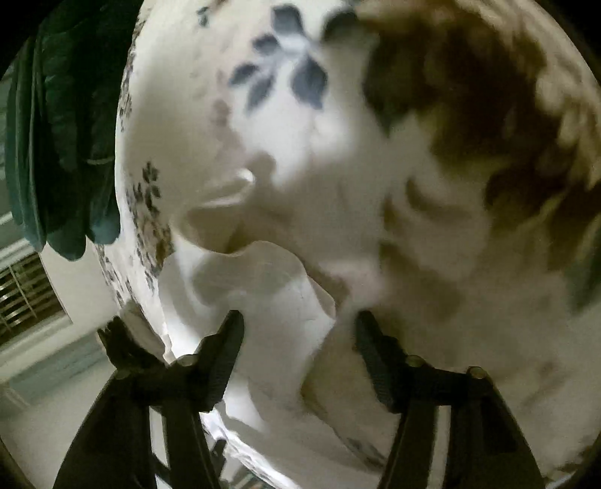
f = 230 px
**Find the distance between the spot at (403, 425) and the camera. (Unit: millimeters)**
I'd say 47 mm.

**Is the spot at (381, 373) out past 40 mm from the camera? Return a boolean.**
True

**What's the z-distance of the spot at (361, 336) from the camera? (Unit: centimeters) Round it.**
Close to 9 cm.

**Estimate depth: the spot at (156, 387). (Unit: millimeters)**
58 mm or so.

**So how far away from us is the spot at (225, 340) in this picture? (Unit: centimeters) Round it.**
The spot at (225, 340) sits about 9 cm away.

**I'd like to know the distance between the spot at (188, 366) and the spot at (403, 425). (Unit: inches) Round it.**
I'd say 3 in.

